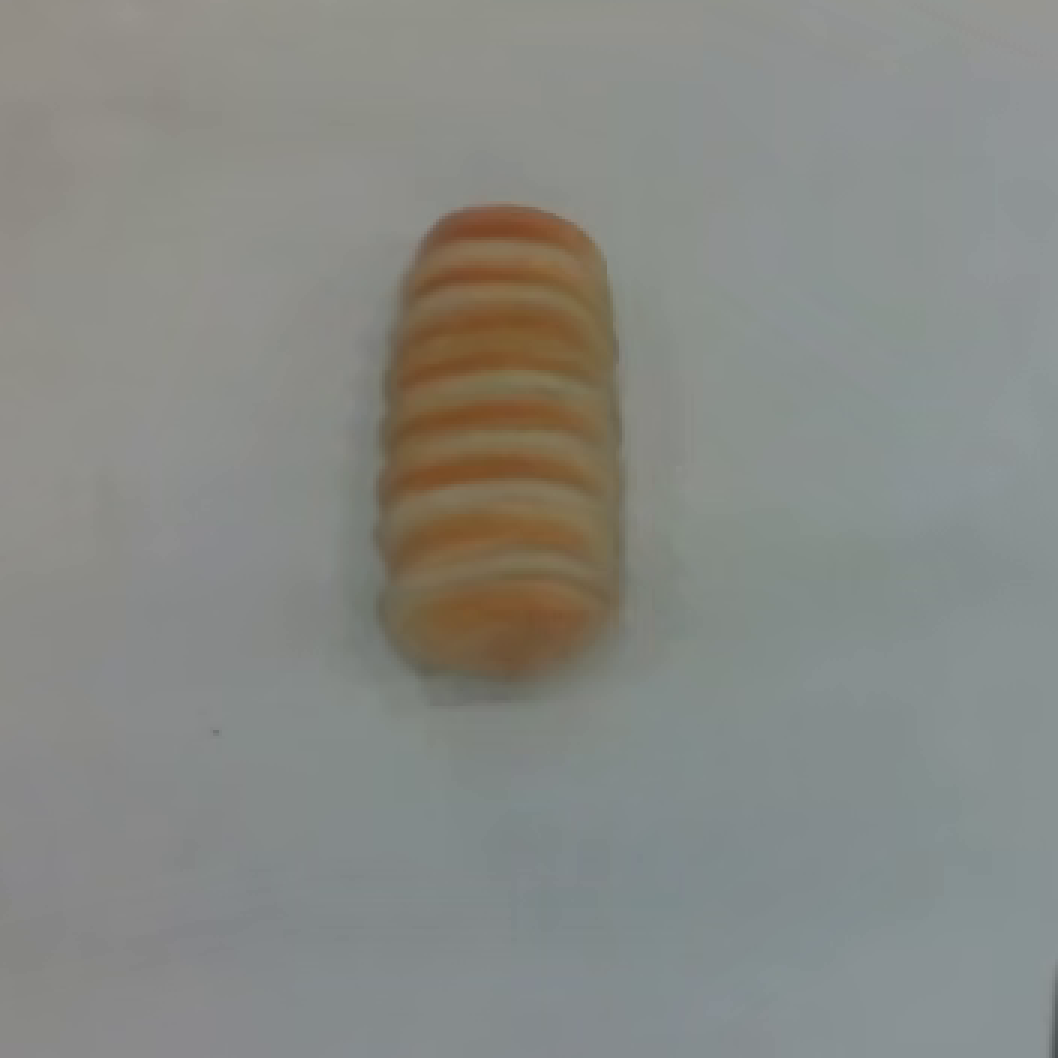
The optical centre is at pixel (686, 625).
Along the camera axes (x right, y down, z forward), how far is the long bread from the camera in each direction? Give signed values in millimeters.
(-49, -47, 470)
